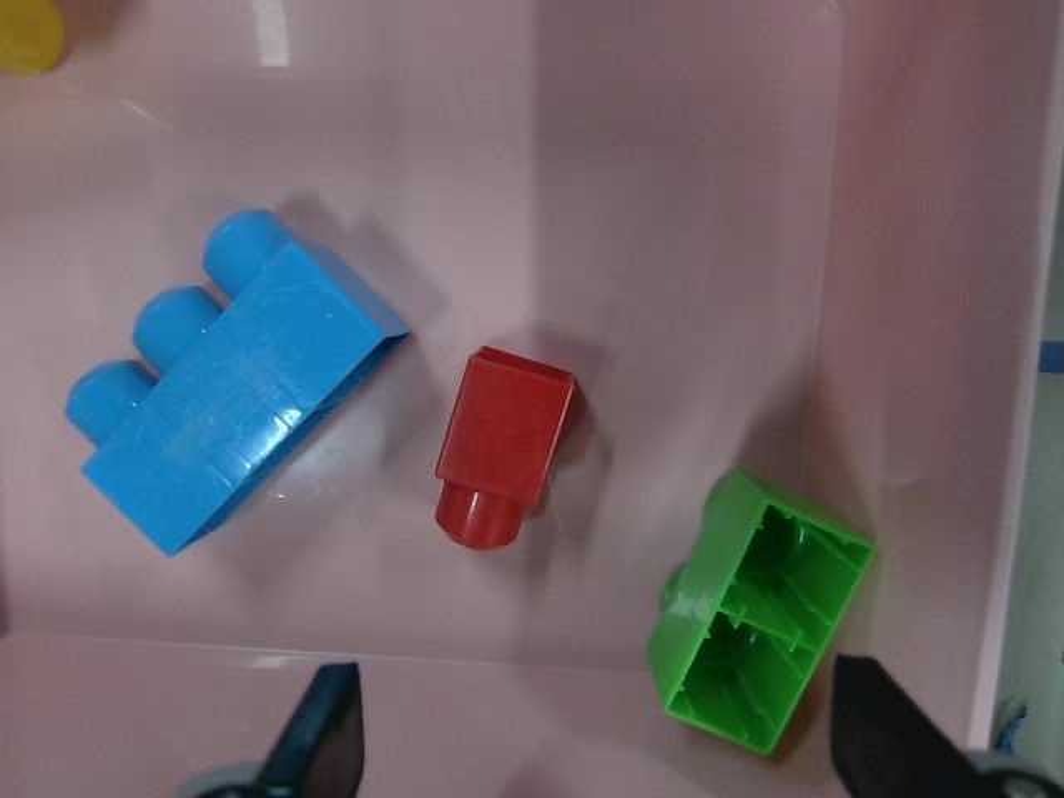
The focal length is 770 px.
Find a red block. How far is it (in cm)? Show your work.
Pixel: (507, 416)
Endpoints: (445, 436), (547, 468)
Apparent span = √((547 − 445)² + (468 − 436)²) = 107 px
Actual span ≈ 3.0 cm
Distance = focal length × actual span / apparent span = 770 × 3.0 / 107 = 21.6 cm
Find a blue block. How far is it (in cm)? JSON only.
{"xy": [253, 373], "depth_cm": 22.0}
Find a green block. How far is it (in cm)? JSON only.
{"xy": [755, 605], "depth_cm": 20.7}
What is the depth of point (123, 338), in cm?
25.4
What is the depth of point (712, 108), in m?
0.24
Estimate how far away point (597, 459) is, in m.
0.25
